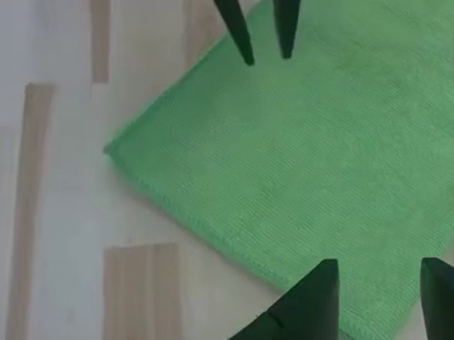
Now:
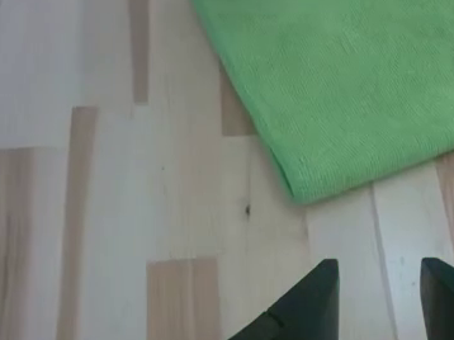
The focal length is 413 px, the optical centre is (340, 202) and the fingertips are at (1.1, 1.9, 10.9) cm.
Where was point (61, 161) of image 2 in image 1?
[13, 142]
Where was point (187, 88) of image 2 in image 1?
[149, 67]
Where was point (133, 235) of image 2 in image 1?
[90, 220]
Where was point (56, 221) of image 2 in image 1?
[7, 206]
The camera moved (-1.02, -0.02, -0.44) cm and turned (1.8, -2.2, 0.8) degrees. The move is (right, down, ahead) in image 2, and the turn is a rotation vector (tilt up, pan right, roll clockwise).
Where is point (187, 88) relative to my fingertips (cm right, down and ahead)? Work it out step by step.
Same point in image 1: (149, 67)
Lens distortion: small
Corrected for the turn = (149, 67) rotated by (-1.8, 2.2, -0.8) degrees = (168, 86)
Disparity in x = 168 - 187 = -19 px
Pixels from centre = 168 - 340 = -172 px
Depth = (focal length * move right - pixels from centre * move ahead) / disparity = (413 * (-1.02) - (-172) * (-0.44)) / (-19) = (-421.26 - 75.68) / (-19) = -496.94 / (-19) = 26.2 cm
Right of the camera = (x - centre x) * depth / focal length = (187 - 340) * 26.2 / 413 = -9.7 cm
Down from the camera = (y - centre y) * depth / focal length = (88 - 202) * 26.2 / 413 = -7.2 cm
From the fingertips = (right, down, depth) - fingertips = (-9.7, -7.2, 26.2) - (1.1, 1.9, 10.9) = (-10.8, -9.1, 15.3) cm
Would the fingertips close on that exact spot? no
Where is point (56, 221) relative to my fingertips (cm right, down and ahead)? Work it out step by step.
Same point in image 1: (7, 206)
Lens distortion: small
Corrected for the turn = (7, 206) rotated by (-1.8, 2.2, -0.8) degrees = (32, 223)
Disparity in x = 32 - 56 = -24 px
Pixels from centre = 32 - 340 = -308 px
Depth = (focal length * move right - pixels from centre * move ahead) / disparity = (413 * (-1.02) - (-308) * (-0.44)) / (-24) = (-421.26 - 135.52) / (-24) = -556.78 / (-24) = 23.2 cm
Right of the camera: about -16.2 cm
Down from the camera: about 1.1 cm
From the fingertips = (right, down, depth) - fingertips = (-16.2, 1.1, 23.2) - (1.1, 1.9, 10.9) = (-17.3, -0.8, 12.3) cm
Would the fingertips close on that exact spot? no
